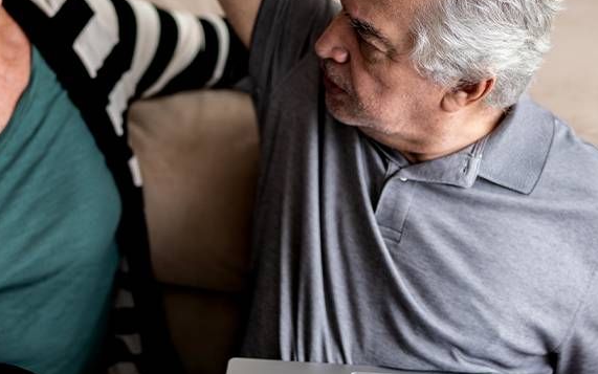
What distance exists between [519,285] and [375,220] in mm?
178

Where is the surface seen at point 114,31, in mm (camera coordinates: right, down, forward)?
(-244, -205, 1608)

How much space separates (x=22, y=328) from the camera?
1.55m

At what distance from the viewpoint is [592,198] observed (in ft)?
4.56

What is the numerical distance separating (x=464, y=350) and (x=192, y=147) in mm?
485

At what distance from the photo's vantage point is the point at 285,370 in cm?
141

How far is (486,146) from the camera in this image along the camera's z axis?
4.56 feet

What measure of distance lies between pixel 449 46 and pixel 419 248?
259 mm

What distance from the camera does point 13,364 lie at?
157 cm

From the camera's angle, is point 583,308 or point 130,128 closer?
point 583,308

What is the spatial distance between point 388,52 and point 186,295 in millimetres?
661

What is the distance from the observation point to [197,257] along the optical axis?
1.74m

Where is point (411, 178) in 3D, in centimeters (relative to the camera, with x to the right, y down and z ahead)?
(13, -1, 141)

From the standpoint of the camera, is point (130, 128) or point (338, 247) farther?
point (130, 128)

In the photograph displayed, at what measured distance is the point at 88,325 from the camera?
1636mm

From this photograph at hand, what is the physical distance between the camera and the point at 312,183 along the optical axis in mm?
1448

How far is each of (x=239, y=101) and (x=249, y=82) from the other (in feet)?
0.24

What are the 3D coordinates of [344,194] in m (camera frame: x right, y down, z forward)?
(0.05, 0.01, 1.45)

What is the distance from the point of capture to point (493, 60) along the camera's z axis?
4.24 ft

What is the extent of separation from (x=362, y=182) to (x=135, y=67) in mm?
389
